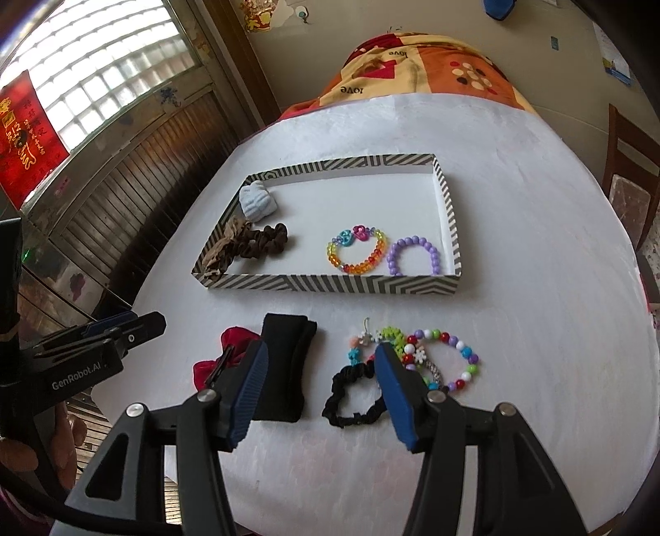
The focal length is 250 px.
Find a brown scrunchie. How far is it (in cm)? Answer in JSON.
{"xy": [239, 240], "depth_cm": 34.1}
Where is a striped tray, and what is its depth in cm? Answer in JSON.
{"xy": [445, 283], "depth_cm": 22.0}
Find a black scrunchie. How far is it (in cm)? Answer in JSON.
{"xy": [349, 374], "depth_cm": 21.0}
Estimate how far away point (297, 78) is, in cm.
68.3
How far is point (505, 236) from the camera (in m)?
0.253
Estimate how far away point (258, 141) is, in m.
0.541
